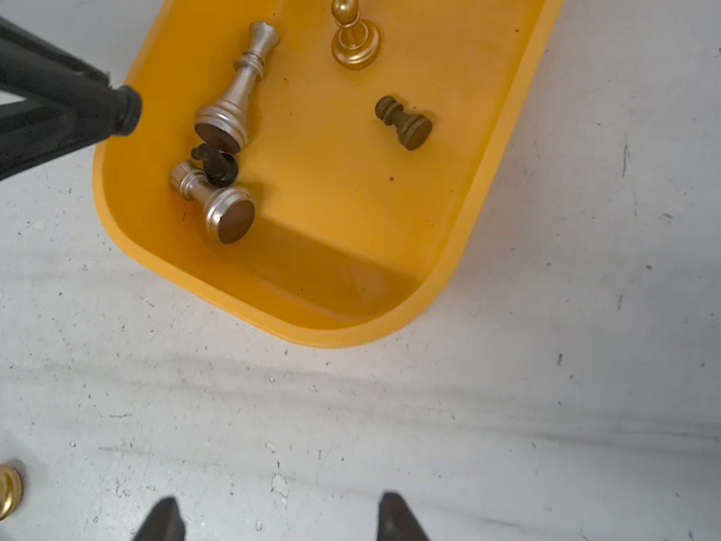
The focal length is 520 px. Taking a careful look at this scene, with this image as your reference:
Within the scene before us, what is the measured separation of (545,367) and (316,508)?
0.111 m

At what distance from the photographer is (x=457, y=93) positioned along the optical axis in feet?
0.846

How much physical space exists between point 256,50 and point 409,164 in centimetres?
10.1

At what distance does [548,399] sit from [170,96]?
209 mm

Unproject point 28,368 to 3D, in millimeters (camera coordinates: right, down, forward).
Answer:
(-187, 52, 270)

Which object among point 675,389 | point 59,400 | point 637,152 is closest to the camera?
point 675,389

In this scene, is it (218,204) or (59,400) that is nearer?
(218,204)

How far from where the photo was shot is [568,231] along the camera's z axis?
240 mm

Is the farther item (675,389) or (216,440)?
(216,440)

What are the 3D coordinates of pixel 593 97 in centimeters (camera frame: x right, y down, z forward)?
(10.2, -7.4, 25.0)

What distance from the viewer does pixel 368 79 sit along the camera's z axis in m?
0.268

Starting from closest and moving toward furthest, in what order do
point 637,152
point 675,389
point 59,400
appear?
point 675,389
point 637,152
point 59,400

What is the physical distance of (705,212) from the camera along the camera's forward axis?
0.233 meters

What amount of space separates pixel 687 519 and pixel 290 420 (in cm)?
15.0

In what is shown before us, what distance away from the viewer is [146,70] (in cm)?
22.3

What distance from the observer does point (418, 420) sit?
0.233 m

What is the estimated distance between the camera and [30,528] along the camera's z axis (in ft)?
0.822

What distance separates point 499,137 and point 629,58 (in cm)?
10.8

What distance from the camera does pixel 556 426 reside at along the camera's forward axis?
0.225 metres

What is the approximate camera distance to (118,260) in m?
0.275

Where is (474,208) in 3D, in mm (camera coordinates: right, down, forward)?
(36, -20, 182)

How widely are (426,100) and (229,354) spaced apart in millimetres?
152

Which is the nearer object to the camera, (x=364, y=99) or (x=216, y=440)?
(x=216, y=440)
